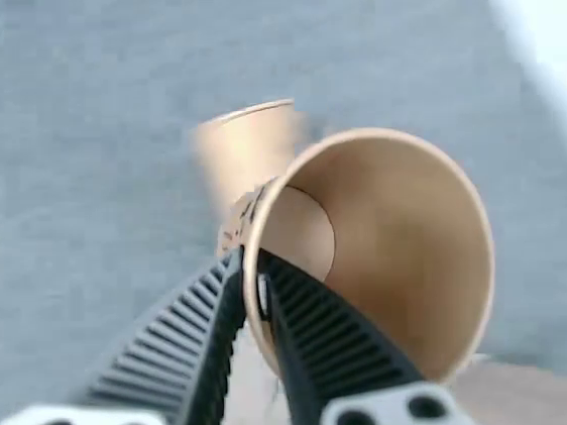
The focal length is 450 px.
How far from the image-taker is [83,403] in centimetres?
8.0

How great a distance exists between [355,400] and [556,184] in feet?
1.32

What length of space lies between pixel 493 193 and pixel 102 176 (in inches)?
12.08

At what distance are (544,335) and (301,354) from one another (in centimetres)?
36.0

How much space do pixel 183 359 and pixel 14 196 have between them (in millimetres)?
251

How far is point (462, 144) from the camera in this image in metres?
0.38

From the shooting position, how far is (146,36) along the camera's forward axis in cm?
32.6

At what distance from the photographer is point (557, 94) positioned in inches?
15.99

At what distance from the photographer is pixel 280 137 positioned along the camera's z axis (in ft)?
0.92

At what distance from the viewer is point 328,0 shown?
36.8 cm

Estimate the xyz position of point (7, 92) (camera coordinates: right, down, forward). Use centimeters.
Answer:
(-17.7, -7.7, 29.7)

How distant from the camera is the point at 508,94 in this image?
0.40 m

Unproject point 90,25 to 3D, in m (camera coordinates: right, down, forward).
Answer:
(-0.133, -0.128, 0.317)

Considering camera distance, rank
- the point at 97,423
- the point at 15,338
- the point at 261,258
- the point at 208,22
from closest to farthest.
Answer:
the point at 97,423
the point at 261,258
the point at 15,338
the point at 208,22

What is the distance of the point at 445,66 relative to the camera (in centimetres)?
38.8

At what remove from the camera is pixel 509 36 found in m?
0.41

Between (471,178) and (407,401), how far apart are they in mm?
337

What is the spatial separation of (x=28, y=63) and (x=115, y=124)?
6.7 cm

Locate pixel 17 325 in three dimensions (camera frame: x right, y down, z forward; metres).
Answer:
(-0.159, 0.068, 0.278)

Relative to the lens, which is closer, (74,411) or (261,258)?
(74,411)

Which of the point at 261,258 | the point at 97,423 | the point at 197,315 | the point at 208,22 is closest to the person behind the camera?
the point at 97,423

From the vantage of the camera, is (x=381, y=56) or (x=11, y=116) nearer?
(x=11, y=116)

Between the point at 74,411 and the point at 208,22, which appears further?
the point at 208,22
